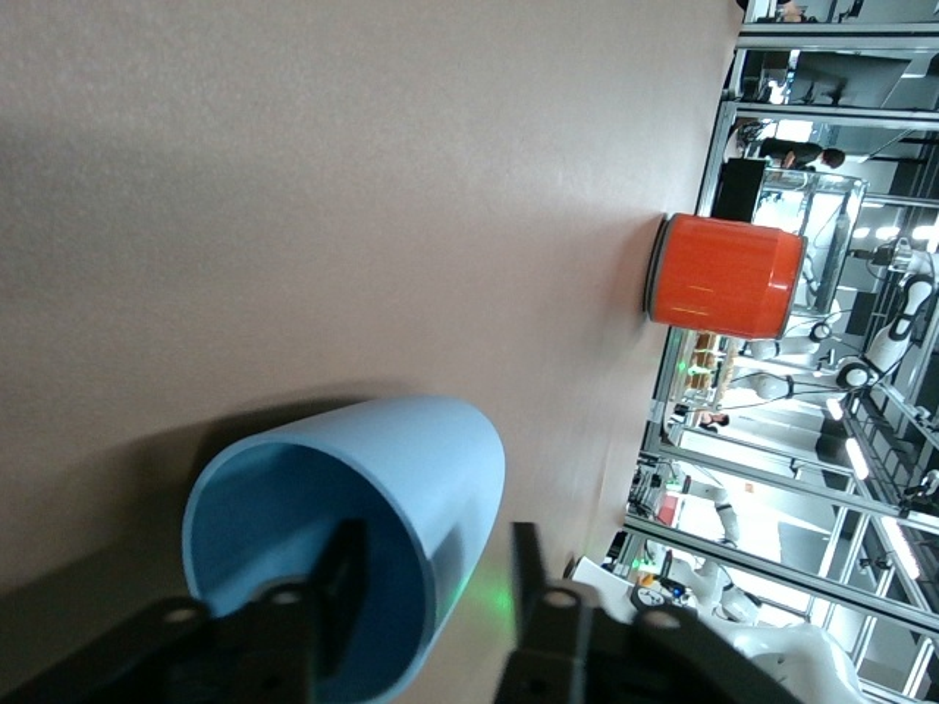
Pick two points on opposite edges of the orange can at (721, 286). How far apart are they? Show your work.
Real size ≈ 16.5 cm
Opposite edges: (713, 331), (733, 221)
Size in pixels = √((733 − 713)² + (331 − 221)²) = 112 px
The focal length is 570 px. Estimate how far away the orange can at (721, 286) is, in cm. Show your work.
Distance = focal length × real size ÷ size in pixels = 570 × 16.5 ÷ 112 = 84.0 cm
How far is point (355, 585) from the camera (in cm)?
15.1
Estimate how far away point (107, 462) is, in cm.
13.5
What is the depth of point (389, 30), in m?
0.194
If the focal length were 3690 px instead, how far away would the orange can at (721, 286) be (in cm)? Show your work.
Distance = focal length × real size ÷ size in pixels = 3690 × 16.5 ÷ 112 = 543.6 cm
